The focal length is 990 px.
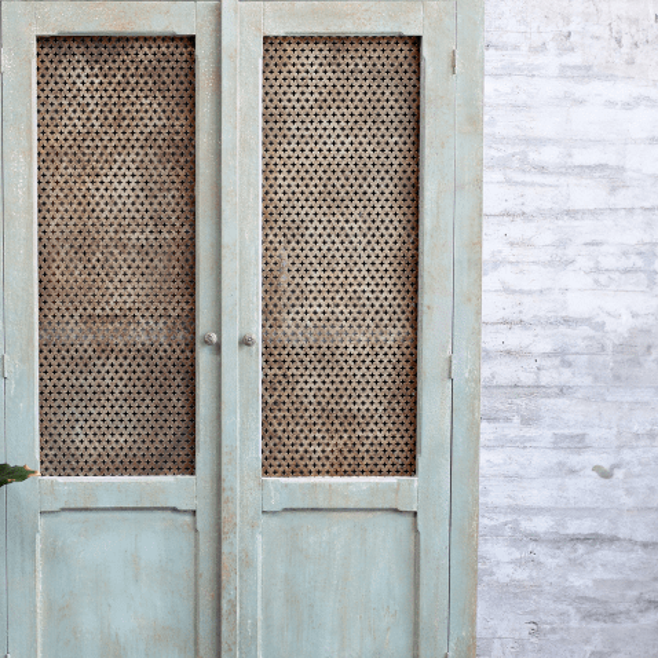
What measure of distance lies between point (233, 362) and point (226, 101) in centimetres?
68

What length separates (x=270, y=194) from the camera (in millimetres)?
2625

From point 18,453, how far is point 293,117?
45.5 inches

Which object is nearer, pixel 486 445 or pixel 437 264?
pixel 437 264

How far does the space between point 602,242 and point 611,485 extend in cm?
79

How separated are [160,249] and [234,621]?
1020 mm

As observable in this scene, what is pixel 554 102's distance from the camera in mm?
3239

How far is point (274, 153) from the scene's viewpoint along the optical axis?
262 cm

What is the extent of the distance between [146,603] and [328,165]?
128 centimetres

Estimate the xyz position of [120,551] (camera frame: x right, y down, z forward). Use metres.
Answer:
(-0.56, 0.60, 2.65)

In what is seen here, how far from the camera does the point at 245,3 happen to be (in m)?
2.56

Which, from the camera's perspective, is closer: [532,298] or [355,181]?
[355,181]

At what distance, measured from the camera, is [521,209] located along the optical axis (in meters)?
3.25

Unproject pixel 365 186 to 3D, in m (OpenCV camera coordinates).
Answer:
(0.10, -0.38, 2.65)

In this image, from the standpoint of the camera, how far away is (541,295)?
3.28 metres

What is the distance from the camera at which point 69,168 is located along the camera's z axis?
8.49ft

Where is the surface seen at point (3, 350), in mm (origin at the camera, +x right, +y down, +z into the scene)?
(-861, 56, 2571)

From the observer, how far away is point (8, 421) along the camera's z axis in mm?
2589

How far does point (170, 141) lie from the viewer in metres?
2.60

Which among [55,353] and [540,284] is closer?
[55,353]

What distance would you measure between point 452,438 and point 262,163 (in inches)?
35.1
